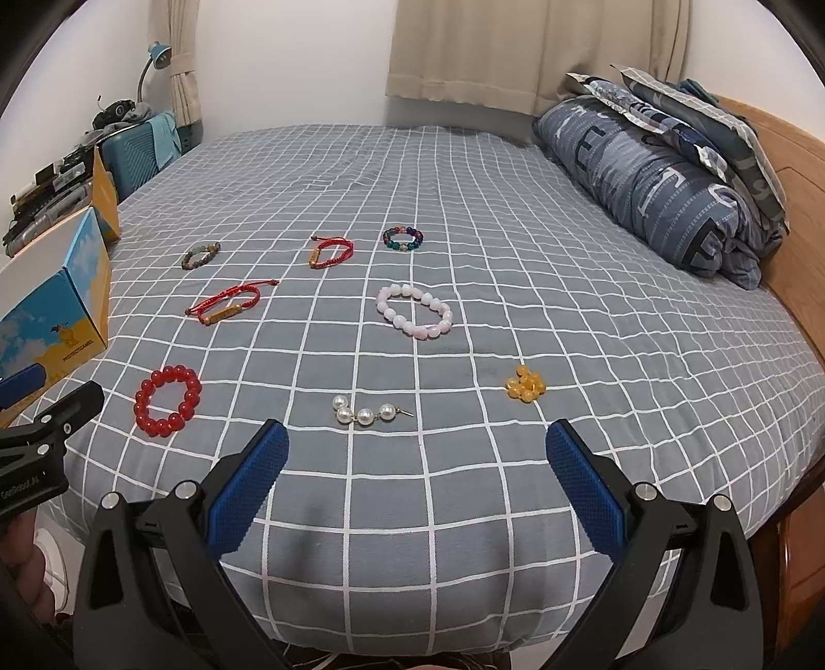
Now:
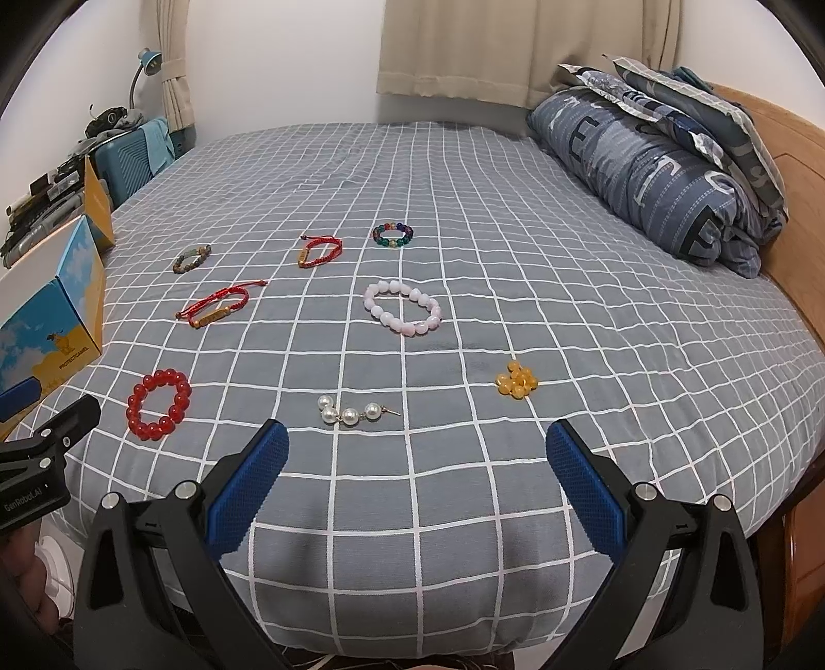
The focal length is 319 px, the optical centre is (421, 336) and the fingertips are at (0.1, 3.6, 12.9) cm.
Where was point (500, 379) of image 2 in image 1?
[510, 383]
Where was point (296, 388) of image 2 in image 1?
[309, 388]
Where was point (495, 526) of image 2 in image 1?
[506, 525]
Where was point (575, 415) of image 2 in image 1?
[580, 419]
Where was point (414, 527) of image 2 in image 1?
[429, 525]
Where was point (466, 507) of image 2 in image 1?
[478, 507]
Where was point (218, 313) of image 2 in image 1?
[229, 311]
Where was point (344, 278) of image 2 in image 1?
[356, 280]
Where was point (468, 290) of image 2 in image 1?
[478, 296]
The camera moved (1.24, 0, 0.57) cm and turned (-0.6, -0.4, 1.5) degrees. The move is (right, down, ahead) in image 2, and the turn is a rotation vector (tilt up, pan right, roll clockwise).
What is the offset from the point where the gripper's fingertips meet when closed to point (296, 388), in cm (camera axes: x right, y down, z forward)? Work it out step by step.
Match in image 1: (309, 388)
Lens distortion: too large to triangulate
Depth ≈ 23.3 cm
Right of the camera ≈ -9.8 cm
Down from the camera ≈ 4.1 cm
From the fingertips = (right, down, depth) - fingertips = (-9.8, 4.1, 23.3) - (0.1, 3.6, 12.9) = (-9.9, 0.5, 10.4) cm
Between the fingers? no
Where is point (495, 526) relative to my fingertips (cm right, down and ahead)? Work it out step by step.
Match in image 1: (506, 525)
Lens distortion: too large to triangulate
Depth ≈ 16.2 cm
Right of the camera ≈ 4.4 cm
Down from the camera ≈ 11.4 cm
From the fingertips = (right, down, depth) - fingertips = (4.4, 11.4, 16.2) - (0.1, 3.6, 12.9) = (4.3, 7.8, 3.3) cm
Between the fingers? no
